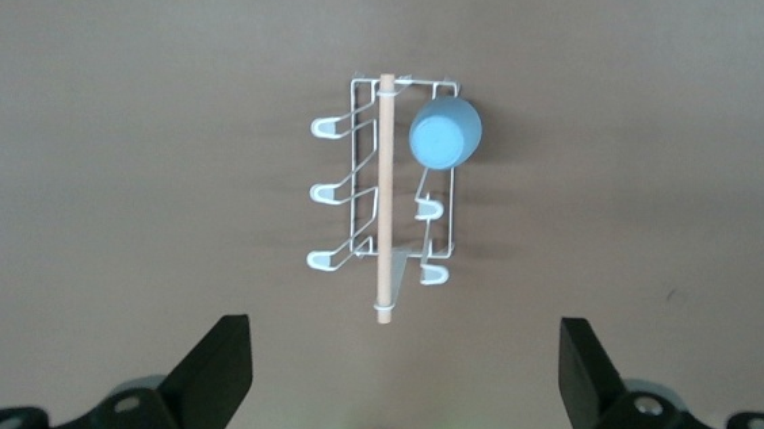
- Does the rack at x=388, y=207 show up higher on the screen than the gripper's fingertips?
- Yes.
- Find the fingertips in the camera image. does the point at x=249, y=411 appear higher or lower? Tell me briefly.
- The point at x=249, y=411 is lower in the camera image.
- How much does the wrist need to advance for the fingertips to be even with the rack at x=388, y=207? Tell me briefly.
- About 13.6 inches, forward only.
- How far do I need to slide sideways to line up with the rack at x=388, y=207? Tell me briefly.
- Estimate: 1.5 inches left.
